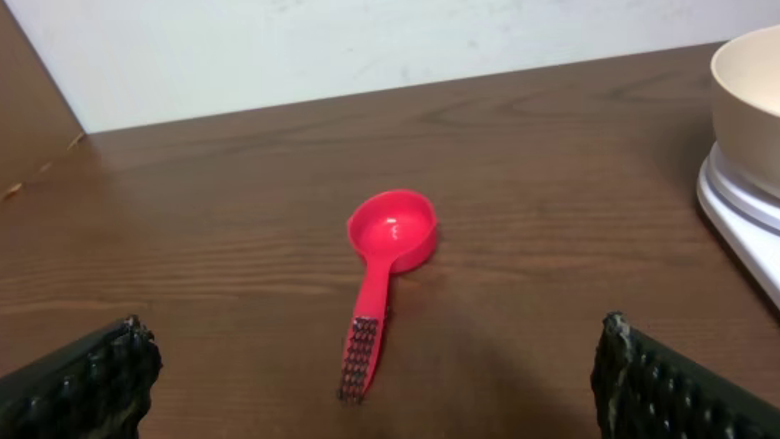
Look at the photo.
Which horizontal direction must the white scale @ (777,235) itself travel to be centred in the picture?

left

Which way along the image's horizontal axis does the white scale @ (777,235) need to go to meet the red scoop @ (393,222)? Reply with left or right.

left

